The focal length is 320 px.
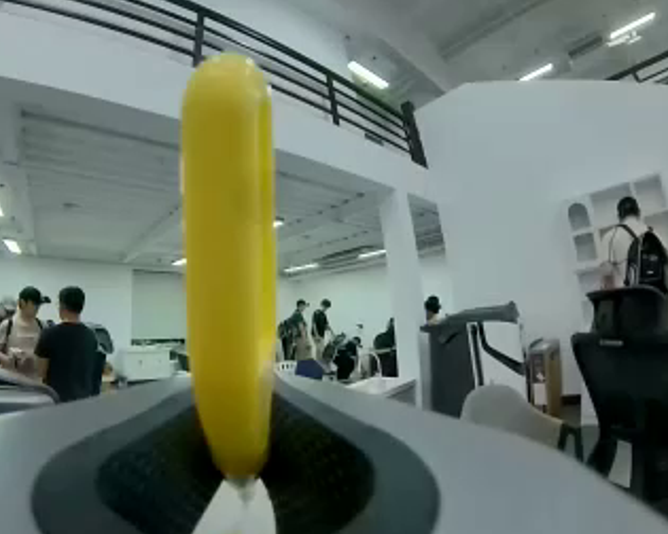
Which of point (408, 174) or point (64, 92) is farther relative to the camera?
point (408, 174)

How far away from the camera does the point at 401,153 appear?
4.170 metres

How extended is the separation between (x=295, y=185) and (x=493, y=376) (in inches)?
103.10

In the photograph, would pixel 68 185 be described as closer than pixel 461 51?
Yes

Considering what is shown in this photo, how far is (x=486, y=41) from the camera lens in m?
5.474

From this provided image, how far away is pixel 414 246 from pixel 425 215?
2.100m

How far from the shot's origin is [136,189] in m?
2.962

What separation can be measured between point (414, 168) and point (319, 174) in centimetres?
150.5

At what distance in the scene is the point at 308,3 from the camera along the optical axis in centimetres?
342.9

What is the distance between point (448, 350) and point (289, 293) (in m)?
5.298

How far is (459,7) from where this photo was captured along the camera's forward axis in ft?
15.697

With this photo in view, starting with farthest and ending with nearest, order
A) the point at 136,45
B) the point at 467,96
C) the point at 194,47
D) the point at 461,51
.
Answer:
the point at 461,51 > the point at 467,96 > the point at 194,47 > the point at 136,45

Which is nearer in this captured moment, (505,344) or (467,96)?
(505,344)

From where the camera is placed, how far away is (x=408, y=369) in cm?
313.0

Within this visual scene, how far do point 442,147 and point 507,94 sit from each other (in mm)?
991

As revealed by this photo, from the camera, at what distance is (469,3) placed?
15.388 feet

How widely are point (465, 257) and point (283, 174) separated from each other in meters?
2.232

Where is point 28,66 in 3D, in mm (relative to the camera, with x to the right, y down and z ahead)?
(-1557, -1034, 978)

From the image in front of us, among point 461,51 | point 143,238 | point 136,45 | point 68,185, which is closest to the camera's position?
point 136,45

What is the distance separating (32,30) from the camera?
96.7 cm

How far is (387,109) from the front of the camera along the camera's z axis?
154.33 inches

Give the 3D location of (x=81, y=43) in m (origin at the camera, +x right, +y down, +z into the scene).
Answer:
(-1.405, -1.289, 1.191)

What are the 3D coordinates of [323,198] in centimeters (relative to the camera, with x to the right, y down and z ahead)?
(-11.8, -86.7, 402.2)
